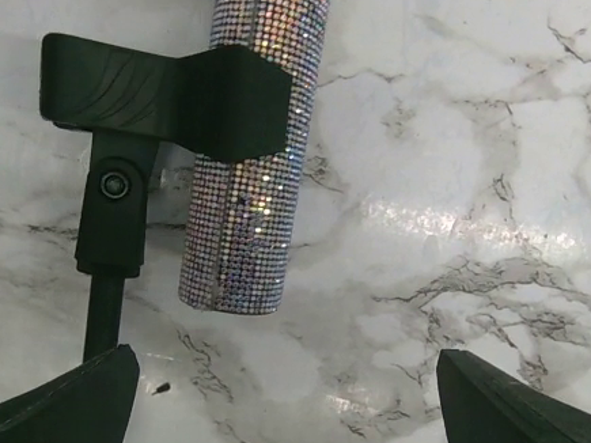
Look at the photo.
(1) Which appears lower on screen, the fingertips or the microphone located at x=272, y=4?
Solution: In the picture, the fingertips appear lower than the microphone located at x=272, y=4.
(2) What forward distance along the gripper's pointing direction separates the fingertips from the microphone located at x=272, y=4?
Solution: 10.3 cm along the approach axis.
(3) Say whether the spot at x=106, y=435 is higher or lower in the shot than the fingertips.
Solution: The spot at x=106, y=435 is lower in the shot.
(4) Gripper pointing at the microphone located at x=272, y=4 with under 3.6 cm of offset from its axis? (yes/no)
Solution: no
